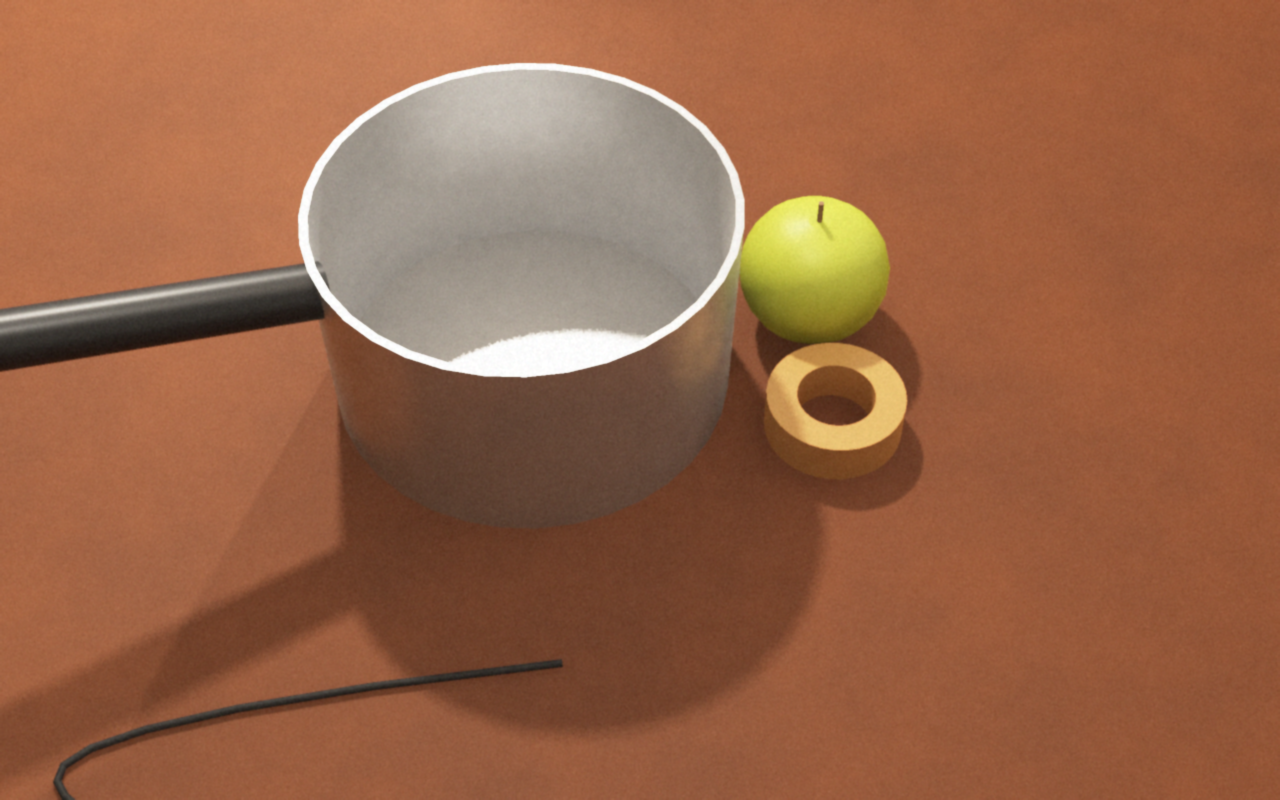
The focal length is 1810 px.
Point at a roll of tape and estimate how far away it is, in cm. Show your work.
Pixel: (823, 440)
Edges: (766, 401), (903, 421)
Span in the image = sqrt((903 - 766)^2 + (421 - 401)^2) = 138 px
Actual span: about 5.5 cm
Distance from the camera = focal length * actual span / span in the image = 1810 * 5.5 / 138 = 72.1 cm
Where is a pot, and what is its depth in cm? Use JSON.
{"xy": [488, 276], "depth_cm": 79.3}
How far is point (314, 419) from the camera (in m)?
0.75
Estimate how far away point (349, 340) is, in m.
0.66
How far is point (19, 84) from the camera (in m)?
0.88
